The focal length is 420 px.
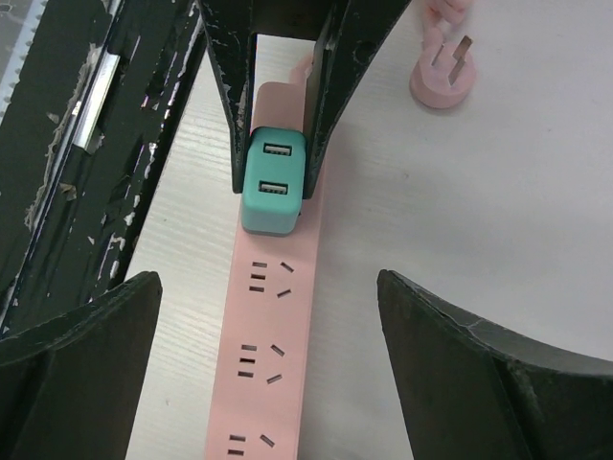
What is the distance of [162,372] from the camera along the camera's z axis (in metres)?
0.249

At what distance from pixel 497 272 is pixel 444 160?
74mm

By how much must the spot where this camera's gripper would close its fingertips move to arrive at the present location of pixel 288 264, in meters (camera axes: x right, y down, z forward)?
(0.005, 0.001, 0.068)

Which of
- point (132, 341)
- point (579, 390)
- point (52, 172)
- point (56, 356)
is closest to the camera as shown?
point (579, 390)

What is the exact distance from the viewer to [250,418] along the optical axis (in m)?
0.196

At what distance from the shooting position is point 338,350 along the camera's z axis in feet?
0.819

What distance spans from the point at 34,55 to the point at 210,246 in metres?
0.188

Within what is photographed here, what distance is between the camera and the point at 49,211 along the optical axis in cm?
26.1

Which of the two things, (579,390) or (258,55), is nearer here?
(579,390)

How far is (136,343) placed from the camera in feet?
0.391

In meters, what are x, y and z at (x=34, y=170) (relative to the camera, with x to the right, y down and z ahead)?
(-0.184, -0.040, 0.263)

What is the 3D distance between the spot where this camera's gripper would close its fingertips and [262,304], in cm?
6.5

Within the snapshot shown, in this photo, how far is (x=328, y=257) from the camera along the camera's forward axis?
0.844ft

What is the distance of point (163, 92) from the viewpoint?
274mm

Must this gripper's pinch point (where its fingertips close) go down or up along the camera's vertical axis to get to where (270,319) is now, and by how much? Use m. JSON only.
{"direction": "down", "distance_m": 0.028}

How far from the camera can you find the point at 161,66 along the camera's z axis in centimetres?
27.7

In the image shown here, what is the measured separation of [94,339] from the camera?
91 mm

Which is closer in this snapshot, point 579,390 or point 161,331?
point 579,390

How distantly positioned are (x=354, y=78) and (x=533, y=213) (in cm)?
16.1

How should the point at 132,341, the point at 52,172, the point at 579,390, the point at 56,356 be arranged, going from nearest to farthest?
the point at 579,390 < the point at 56,356 < the point at 132,341 < the point at 52,172

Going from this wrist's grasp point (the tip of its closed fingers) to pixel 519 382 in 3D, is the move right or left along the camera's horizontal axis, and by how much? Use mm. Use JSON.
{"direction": "right", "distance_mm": 47}

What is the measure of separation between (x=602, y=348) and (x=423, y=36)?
216 millimetres

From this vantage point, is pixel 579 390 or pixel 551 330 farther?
pixel 551 330

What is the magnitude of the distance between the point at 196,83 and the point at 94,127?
7.6 cm

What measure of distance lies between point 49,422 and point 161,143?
8.84 inches

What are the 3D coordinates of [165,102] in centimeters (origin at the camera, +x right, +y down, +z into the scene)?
(-9.6, -8.7, 27.3)

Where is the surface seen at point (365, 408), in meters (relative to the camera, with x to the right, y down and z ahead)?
(0.034, 0.105, 0.245)
